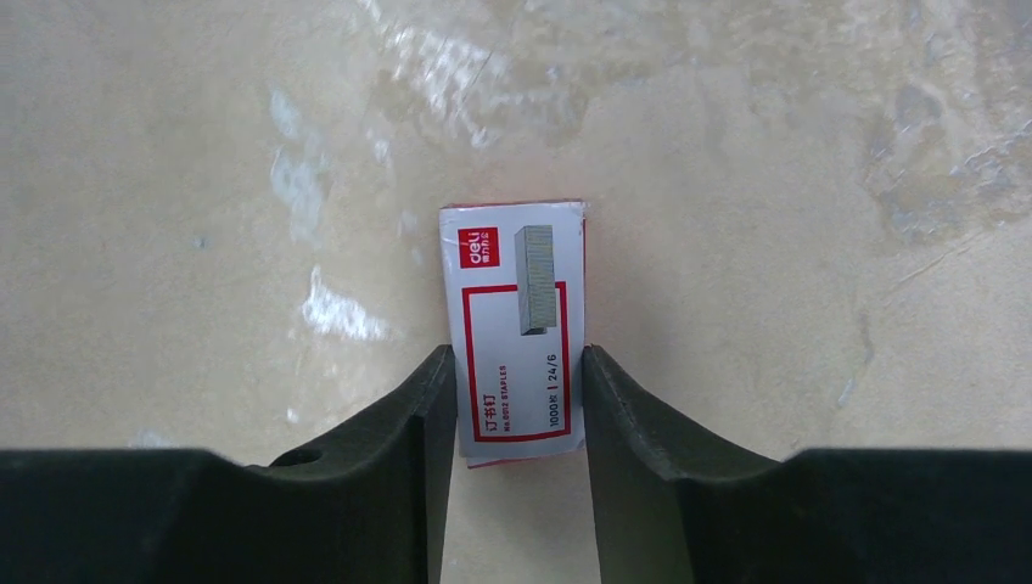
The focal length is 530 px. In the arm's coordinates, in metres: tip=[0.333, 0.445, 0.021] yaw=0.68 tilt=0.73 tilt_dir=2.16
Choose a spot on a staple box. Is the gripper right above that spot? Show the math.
Staple box: at (516, 329)
Spot straight below the gripper: (520, 354)
Gap right in the picture ≈ -0.001 m
Gap up in the picture ≈ 0.010 m
Picture right, in the arm's axes = (cos(yaw), sin(yaw)) = (cos(0.68), sin(0.68)) = (0.778, 0.629)
Picture up, in the arm's axes = (-sin(yaw), cos(yaw)) = (-0.629, 0.778)
Move = gap right × picture right + gap up × picture up = -0.001 × (0.778, 0.629) + 0.010 × (-0.629, 0.778) = (-0.007, 0.007) m
Goal = tip + move = (0.333, 0.445) + (-0.007, 0.007) = (0.326, 0.452) m
Length of the move = √((-0.007)² + 0.007²) = 0.010 m
Lined up (within 0.02 m)? 0.010 < 0.02, so yes
